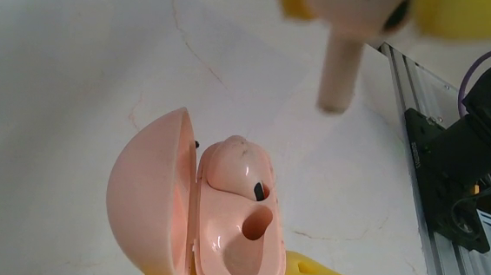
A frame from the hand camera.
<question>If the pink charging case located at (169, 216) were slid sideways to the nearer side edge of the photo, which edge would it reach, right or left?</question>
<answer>left</answer>
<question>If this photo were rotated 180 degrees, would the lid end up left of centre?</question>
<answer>no</answer>
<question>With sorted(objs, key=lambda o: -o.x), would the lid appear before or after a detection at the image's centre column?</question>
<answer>after</answer>
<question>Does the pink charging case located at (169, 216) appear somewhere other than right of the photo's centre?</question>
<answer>yes</answer>
